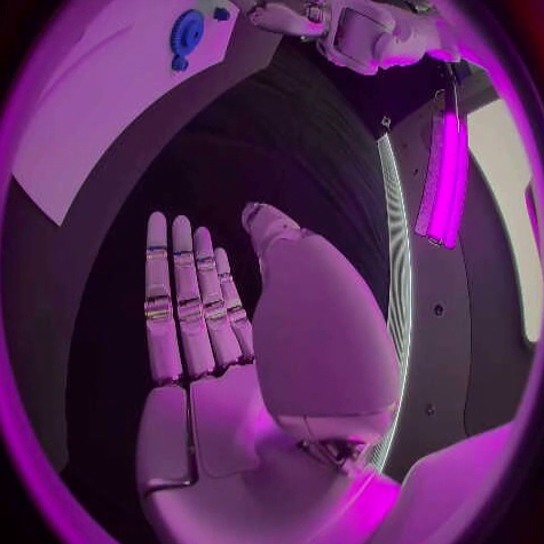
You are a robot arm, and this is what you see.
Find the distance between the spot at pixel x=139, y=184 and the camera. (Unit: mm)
It's 220mm away.

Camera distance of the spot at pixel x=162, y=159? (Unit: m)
It's about 0.250m away.

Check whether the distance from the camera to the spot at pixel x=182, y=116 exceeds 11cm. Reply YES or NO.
YES

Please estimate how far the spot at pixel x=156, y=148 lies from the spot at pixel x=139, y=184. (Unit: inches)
roughly 2.7in

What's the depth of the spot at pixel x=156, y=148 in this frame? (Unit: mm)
That's 219mm.

